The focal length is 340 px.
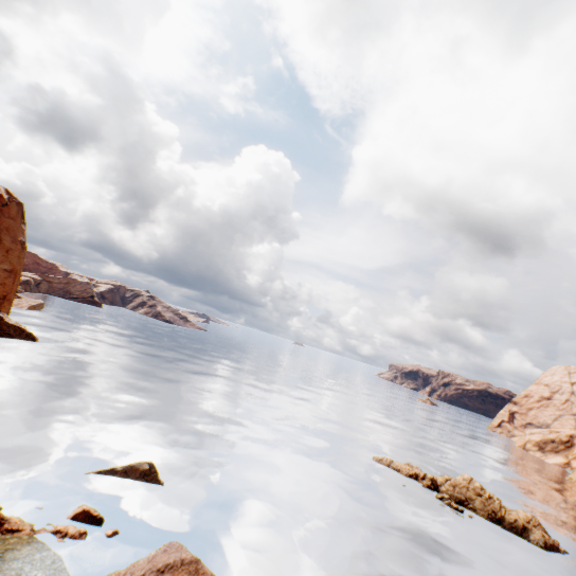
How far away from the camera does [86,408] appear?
97.5 ft

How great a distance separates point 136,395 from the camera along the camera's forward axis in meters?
37.1

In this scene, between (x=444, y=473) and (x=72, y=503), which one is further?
(x=444, y=473)

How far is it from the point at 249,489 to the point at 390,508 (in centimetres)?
1188

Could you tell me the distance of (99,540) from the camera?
1541cm

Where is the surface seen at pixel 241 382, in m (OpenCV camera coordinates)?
(-8.02, 17.17, 61.66)

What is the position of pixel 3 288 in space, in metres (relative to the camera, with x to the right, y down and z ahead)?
(-41.68, 0.17, 52.47)

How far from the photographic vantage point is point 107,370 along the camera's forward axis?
43.8 m

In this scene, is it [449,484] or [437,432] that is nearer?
[449,484]

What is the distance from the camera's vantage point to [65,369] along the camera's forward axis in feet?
129

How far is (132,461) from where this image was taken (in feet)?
75.9

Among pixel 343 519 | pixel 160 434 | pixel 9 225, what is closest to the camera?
pixel 343 519

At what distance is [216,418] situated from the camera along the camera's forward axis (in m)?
37.0

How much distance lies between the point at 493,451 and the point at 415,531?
56.4 meters

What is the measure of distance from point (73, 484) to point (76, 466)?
202cm

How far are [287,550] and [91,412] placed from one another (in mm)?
19861

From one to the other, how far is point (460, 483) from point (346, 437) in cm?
1500

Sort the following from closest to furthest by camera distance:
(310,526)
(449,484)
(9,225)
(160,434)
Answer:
(310,526) < (160,434) < (449,484) < (9,225)

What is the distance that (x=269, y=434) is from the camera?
1444 inches

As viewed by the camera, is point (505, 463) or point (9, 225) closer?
point (9, 225)

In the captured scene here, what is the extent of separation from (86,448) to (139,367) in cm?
2822

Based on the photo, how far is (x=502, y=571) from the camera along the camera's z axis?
867 inches

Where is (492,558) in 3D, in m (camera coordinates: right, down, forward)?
(14.61, 19.24, 23.38)
